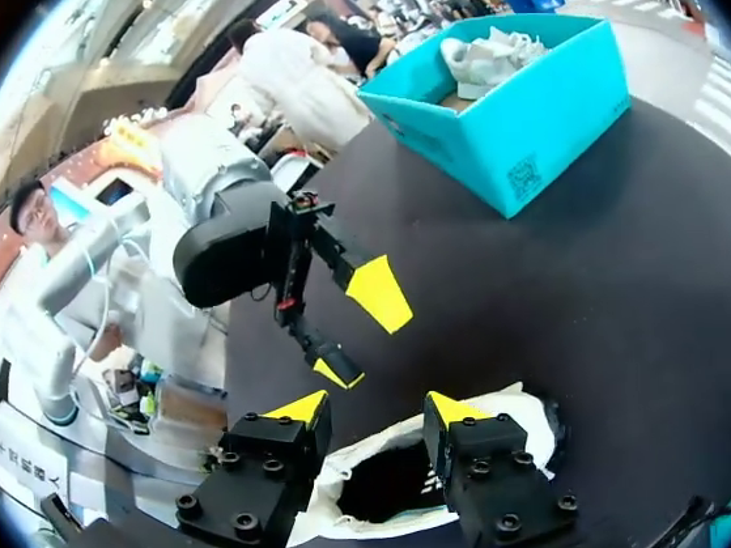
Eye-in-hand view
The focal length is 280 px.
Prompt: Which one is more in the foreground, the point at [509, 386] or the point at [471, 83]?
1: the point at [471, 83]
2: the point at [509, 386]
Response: 2

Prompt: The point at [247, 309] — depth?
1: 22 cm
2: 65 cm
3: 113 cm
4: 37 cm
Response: 2

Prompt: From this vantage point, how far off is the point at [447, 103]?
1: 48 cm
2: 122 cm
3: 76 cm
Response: 1

